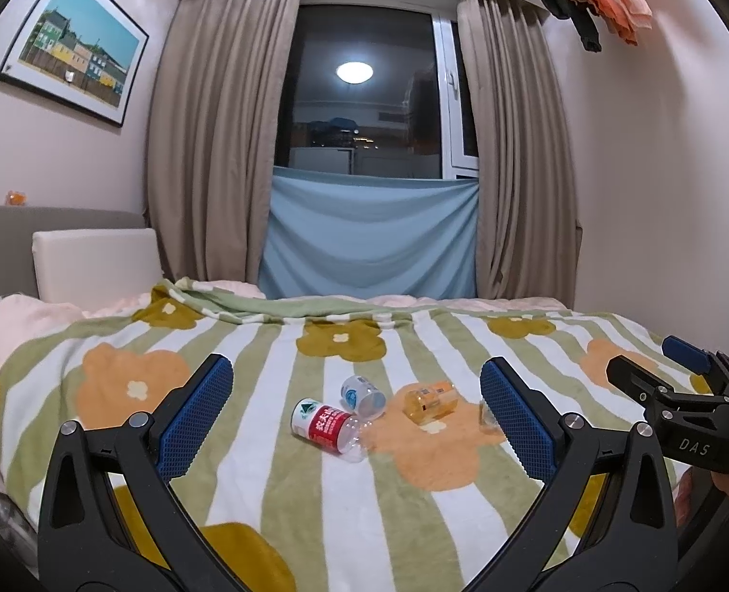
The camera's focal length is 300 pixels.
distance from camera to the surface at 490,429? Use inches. 17.3
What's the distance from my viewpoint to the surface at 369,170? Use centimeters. 143.2
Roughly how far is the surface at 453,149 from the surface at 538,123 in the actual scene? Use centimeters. 52.5
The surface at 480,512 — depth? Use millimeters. 272
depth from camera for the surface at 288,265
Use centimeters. 138.1
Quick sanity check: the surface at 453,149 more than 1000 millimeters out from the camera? Yes.
